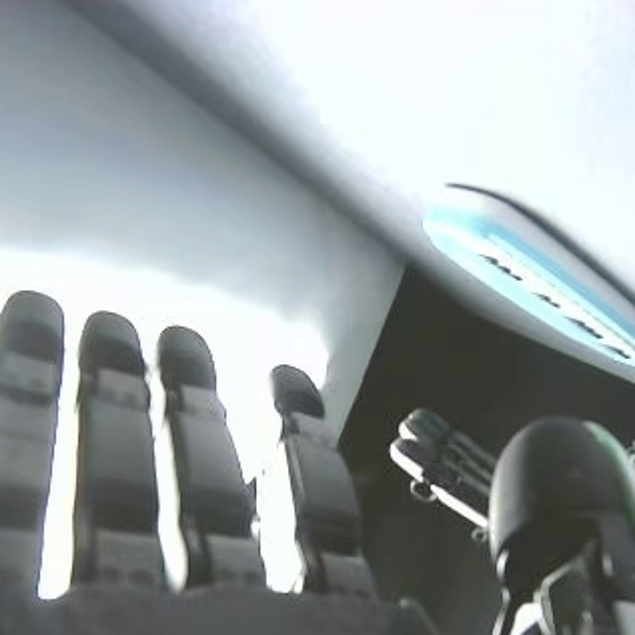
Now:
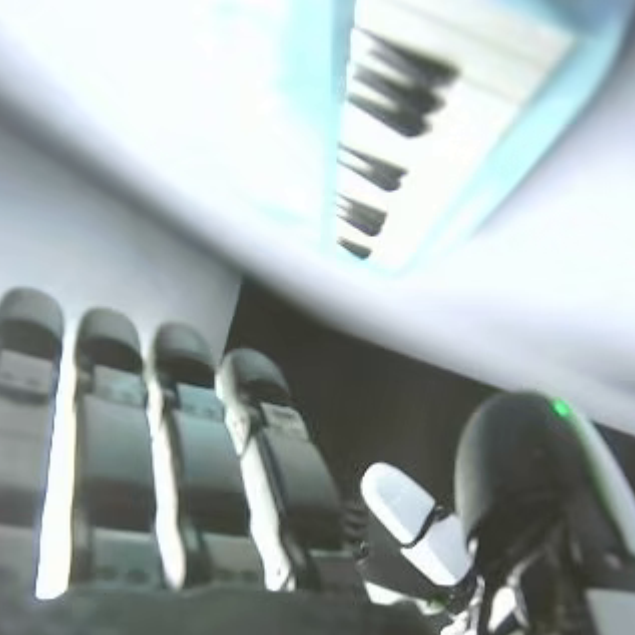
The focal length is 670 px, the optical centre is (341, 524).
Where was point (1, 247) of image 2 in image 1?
[210, 232]
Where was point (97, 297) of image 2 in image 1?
[281, 284]
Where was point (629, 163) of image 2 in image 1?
out of view
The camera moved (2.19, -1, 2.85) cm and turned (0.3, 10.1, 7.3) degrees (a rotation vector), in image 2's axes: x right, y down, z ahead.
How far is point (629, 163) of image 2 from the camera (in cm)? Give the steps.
In image 1: out of view, so can't triangulate
Depth by eye ≈ 18.3 cm
